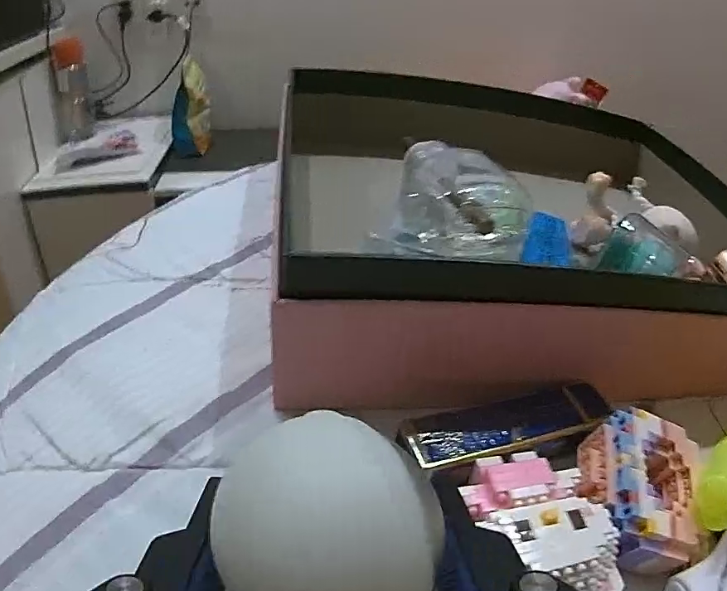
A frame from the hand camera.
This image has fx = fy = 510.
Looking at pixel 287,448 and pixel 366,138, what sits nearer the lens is pixel 287,448.
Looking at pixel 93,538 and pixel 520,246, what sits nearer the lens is pixel 93,538.
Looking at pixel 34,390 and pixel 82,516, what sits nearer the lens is pixel 82,516.
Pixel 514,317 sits 15.0 cm from the camera.
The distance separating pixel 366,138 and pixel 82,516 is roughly 28.8 cm.
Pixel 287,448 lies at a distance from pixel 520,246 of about 12.9 cm.
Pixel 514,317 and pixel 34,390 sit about 16.5 cm from each other.
